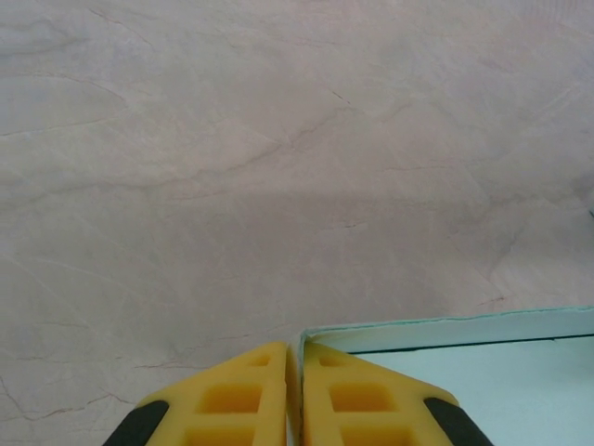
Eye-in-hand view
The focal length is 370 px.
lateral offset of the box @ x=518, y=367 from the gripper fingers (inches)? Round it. 3 in to the right.
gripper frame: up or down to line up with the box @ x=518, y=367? Down.
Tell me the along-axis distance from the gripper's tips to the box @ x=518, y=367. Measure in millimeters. 19 mm.
